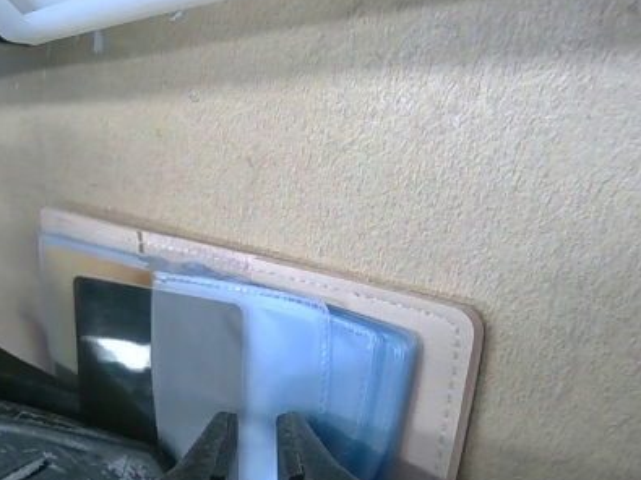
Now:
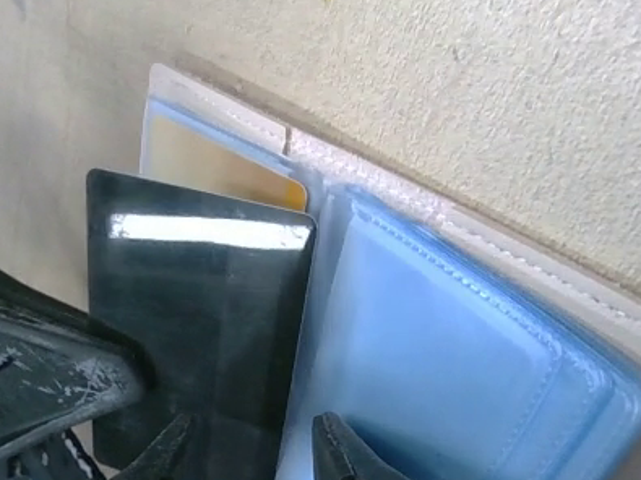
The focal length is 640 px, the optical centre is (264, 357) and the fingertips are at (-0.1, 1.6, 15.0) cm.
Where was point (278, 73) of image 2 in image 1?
[136, 192]
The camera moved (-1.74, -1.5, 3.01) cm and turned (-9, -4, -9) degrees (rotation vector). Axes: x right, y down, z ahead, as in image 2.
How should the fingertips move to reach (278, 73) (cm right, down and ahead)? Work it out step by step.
Match in image 1: (136, 192)
Lens distortion: small
Without the rotation = (136, 192) rotated by (9, 4, 9) degrees = (212, 66)
Parallax in x = 212 − 278 = -66 px
Pixels from centre = 212 − 264 = -52 px
Depth = (focal length × move right − pixels from centre × move ahead) ÷ parallax = (640 × (-1.74) − (-52) × 3.01) ÷ (-66) = (-1113.6 − (-156.52)) ÷ (-66) = -957.08 ÷ (-66) = 14.5 cm
Right of the camera = (x − centre x) × depth ÷ focal length = (278 − 264) × 14.5 ÷ 640 = 0.3 cm
Down from the camera = (y − centre y) × depth ÷ focal length = (73 − 357) × 14.5 ÷ 640 = -6.4 cm
Offset = (right, down, depth) − fingertips = (0.3, -6.4, 14.5) − (-0.1, 1.6, 15.0) = (0.4, -8.0, -0.5) cm
Would the fingertips close on that exact spot? no
